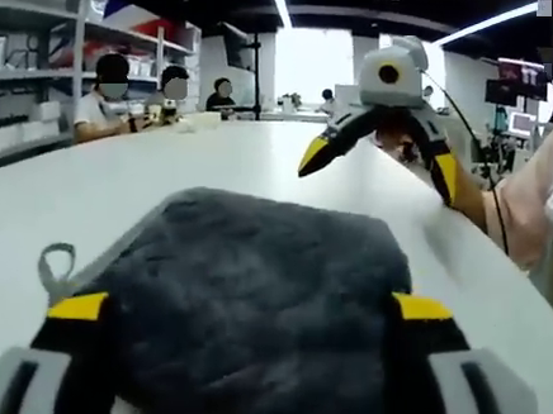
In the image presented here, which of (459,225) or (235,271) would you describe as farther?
(459,225)

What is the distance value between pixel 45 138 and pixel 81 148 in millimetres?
1317

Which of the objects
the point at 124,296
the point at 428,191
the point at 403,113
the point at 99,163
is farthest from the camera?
the point at 99,163

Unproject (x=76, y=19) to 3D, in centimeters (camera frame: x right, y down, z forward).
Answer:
(-175.2, -159.4, 138.2)

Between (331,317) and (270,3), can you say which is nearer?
(331,317)

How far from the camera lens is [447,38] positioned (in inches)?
159.66

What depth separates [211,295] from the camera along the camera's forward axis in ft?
0.374

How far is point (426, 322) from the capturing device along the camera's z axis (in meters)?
0.080

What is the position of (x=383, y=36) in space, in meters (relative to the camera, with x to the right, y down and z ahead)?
(2.525, -3.772, 4.759)

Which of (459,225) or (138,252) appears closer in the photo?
(138,252)

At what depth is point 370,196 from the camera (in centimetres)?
40.9

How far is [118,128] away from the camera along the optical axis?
118.8 cm

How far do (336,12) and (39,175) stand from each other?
5.483 metres

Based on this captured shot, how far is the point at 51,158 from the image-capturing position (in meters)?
0.597

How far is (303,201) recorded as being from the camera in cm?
38.3

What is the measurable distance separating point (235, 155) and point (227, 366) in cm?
61.6

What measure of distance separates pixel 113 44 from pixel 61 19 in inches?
57.61

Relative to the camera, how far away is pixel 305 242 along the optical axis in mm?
156

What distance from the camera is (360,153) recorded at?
740 mm

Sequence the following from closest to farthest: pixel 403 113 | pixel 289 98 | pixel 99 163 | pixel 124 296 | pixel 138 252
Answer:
pixel 124 296 < pixel 138 252 < pixel 403 113 < pixel 99 163 < pixel 289 98

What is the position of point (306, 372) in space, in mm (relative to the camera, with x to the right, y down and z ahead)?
(11, 60, 82)

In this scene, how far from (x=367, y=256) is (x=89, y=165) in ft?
2.152

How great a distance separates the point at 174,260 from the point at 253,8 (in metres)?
5.505
